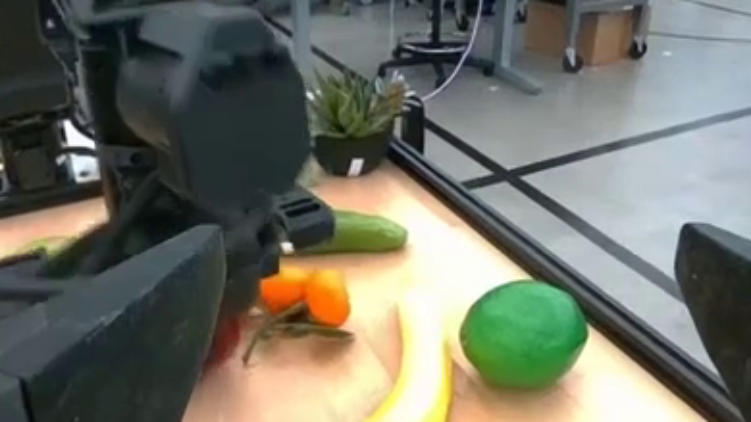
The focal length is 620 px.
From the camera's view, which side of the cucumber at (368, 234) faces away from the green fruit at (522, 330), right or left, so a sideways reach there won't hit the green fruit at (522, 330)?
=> left
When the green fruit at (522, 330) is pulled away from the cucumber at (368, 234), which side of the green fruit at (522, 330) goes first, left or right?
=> right
